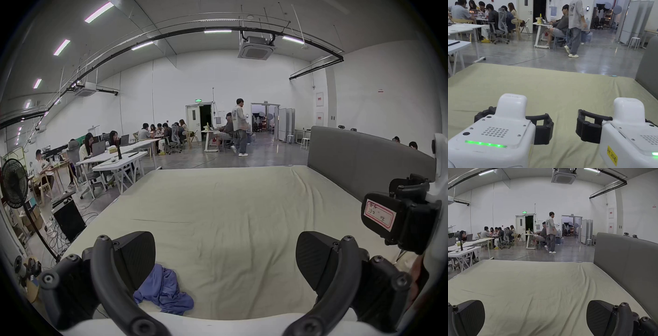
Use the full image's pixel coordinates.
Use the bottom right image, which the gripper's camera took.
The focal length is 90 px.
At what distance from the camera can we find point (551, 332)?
0.397m

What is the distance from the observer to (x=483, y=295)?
587mm

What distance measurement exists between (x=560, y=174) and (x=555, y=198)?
11.836 feet

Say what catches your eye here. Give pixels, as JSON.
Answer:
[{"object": "grey headboard", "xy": [638, 266]}]

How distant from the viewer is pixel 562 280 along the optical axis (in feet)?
3.183

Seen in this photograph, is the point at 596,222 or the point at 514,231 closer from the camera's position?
the point at 514,231

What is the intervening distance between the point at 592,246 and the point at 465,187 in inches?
441.21

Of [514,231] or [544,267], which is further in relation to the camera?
[514,231]

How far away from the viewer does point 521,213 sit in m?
6.534

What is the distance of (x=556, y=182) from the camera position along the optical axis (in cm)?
373.3

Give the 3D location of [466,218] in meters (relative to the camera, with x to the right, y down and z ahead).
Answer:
(-7.721, -3.302, 5.766)

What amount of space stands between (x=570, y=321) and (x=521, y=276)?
0.708 m

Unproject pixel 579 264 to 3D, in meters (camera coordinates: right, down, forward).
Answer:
(0.420, 0.188, 1.464)

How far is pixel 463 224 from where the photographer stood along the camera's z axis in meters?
5.856

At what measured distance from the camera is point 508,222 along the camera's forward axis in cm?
656.1

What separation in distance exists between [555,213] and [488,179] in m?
6.061

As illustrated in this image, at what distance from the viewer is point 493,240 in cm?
457.7

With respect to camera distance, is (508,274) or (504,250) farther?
(504,250)
